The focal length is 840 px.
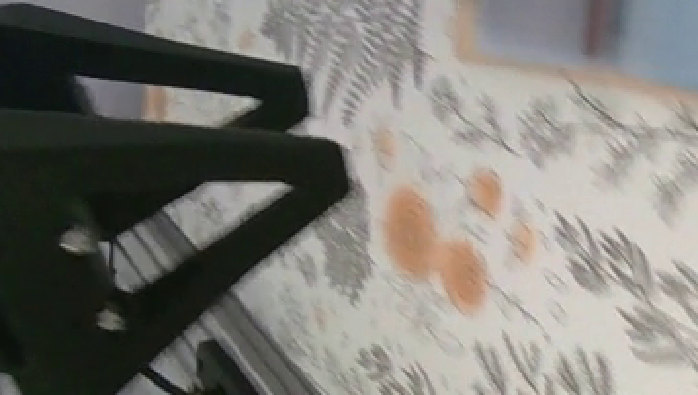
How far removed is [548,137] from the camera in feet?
0.94

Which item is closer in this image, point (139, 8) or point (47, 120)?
point (47, 120)

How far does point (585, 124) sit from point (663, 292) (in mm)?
62

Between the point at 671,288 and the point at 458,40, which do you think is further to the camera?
the point at 458,40

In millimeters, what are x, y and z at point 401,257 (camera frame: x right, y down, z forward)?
(24, 27, 376)

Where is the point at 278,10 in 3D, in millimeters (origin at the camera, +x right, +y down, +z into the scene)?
(-33, -96, 462)

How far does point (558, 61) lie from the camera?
28.0cm

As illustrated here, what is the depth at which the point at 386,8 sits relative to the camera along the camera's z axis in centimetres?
37.3

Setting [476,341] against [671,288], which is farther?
[476,341]

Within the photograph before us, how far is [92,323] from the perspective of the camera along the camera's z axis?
0.20 meters

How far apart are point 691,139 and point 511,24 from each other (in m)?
0.09

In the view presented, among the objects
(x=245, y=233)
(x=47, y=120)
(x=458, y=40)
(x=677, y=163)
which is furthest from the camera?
(x=458, y=40)

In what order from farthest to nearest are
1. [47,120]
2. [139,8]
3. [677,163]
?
[139,8], [677,163], [47,120]

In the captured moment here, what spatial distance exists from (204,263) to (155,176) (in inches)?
1.05

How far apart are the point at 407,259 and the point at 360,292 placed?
4.8 centimetres

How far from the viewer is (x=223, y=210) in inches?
21.65

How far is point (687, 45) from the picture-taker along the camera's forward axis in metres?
0.23

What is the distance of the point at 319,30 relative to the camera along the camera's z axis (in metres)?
0.42

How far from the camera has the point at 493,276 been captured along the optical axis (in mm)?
320

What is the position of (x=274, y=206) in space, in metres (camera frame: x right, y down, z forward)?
(-0.016, 0.002, 0.208)

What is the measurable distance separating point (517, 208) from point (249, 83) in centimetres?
10.9

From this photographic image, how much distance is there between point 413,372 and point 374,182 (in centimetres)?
8.8

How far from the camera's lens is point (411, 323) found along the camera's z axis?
0.37m
